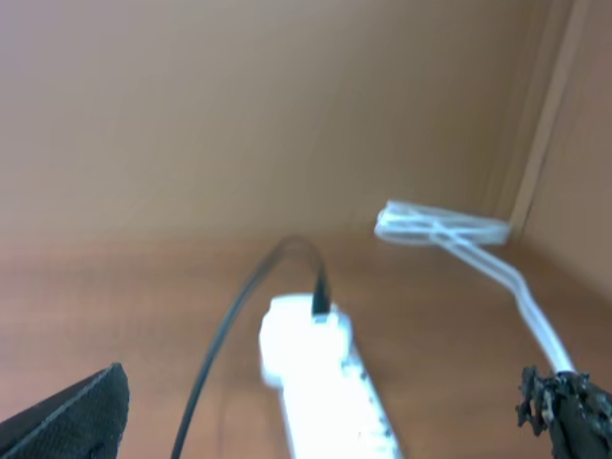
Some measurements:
### How far from the camera would you say the point at (x=433, y=144) is?
(1) 0.95 m
(2) 0.64 m
(2)

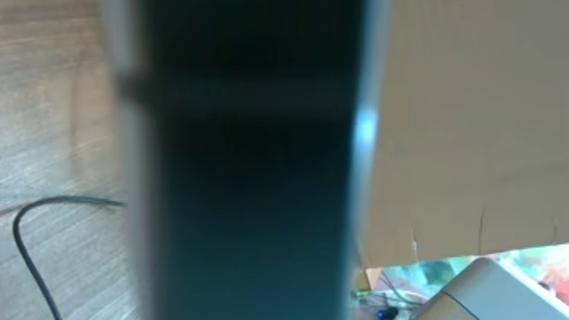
### How far from the camera would you say the point at (x=421, y=89) is?
(1) 0.84 m
(2) 0.25 m
(3) 0.46 m
(4) 1.55 m
(1)

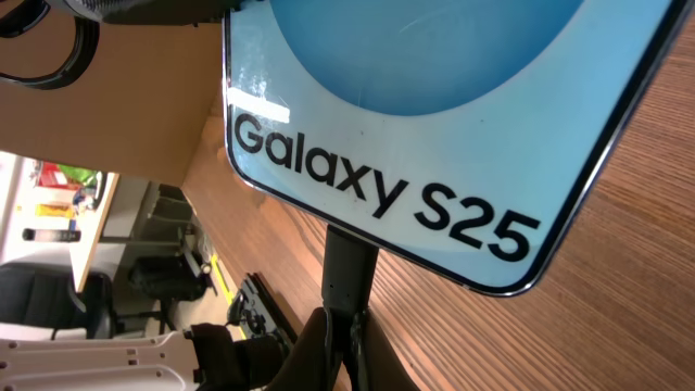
### How far from the camera would you say the phone at pixel (x=434, y=121) is?
(1) 0.09 m
(2) 0.05 m
(3) 0.15 m
(4) 0.25 m
(2)

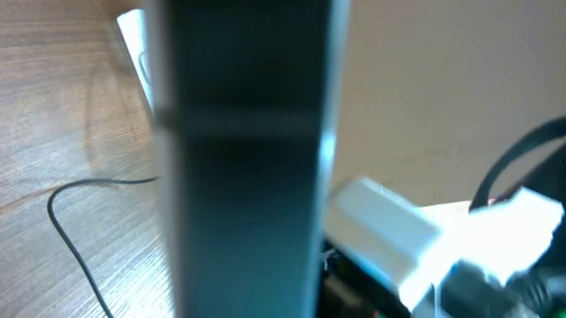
### How far from the camera would you say the point at (x=93, y=189) is?
(1) 1.91 m
(2) 0.41 m
(3) 0.19 m
(4) 0.88 m
(2)

